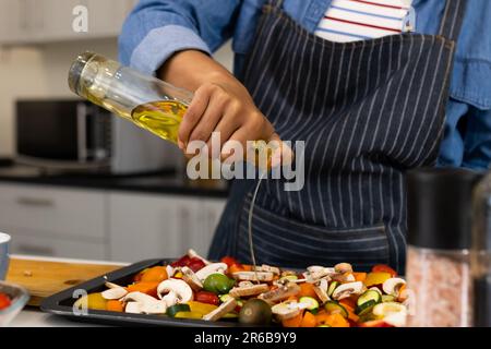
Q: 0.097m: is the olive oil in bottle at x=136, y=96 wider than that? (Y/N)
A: N
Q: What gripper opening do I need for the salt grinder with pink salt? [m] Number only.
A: 0.05
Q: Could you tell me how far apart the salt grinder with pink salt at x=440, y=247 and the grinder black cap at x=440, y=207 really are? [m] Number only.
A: 0.04
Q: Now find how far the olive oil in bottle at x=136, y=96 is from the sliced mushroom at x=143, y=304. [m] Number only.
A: 0.24
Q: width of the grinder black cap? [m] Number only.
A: 0.07
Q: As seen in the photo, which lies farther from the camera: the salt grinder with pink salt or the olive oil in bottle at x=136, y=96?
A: olive oil in bottle
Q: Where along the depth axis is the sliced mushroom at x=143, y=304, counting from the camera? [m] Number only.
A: 1.24
